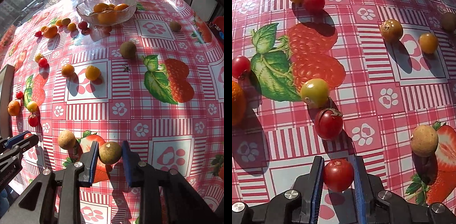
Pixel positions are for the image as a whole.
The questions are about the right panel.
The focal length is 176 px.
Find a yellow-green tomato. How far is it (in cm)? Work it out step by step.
Pixel: (314, 92)
Endpoints: (315, 78), (315, 108)
Size in pixels = 108 − 78 = 30 px
Actual size ≈ 2.2 cm
Depth = focal length × actual size / size in pixels = 176 × 2.2 / 30 = 12.9 cm
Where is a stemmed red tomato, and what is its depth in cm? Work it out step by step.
Pixel: (329, 123)
Endpoints: (328, 107), (328, 140)
Size in pixels = 140 − 107 = 33 px
Actual size ≈ 2.3 cm
Depth = focal length × actual size / size in pixels = 176 × 2.3 / 33 = 12.3 cm
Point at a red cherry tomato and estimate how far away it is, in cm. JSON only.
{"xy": [338, 174], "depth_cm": 10.1}
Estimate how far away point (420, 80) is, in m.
0.160
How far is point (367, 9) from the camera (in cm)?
16.2
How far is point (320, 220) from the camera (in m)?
0.129
